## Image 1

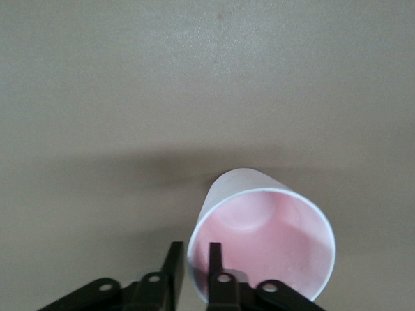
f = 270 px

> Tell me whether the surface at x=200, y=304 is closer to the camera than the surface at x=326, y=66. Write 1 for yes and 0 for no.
0
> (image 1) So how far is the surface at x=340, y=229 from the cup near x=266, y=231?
That's roughly 6.9 cm.
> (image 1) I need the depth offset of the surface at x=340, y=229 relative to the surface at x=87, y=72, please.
3.1 cm.
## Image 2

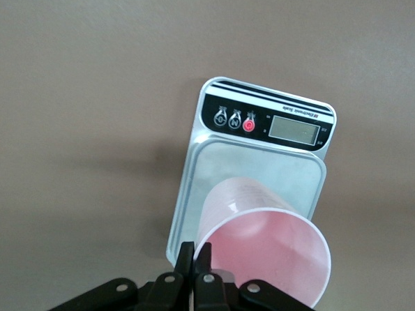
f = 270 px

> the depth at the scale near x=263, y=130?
I'd estimate 27.1 cm.
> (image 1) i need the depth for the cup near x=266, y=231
It's 20.1 cm away.
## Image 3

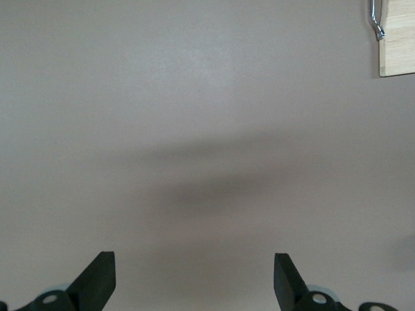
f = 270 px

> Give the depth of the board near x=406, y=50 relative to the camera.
Somewhere near 44.5 cm.
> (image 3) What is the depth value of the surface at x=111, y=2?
42.6 cm.
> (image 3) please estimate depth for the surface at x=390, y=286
It's 54.3 cm away.
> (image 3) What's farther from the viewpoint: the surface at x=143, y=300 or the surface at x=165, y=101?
The surface at x=143, y=300 is deeper.
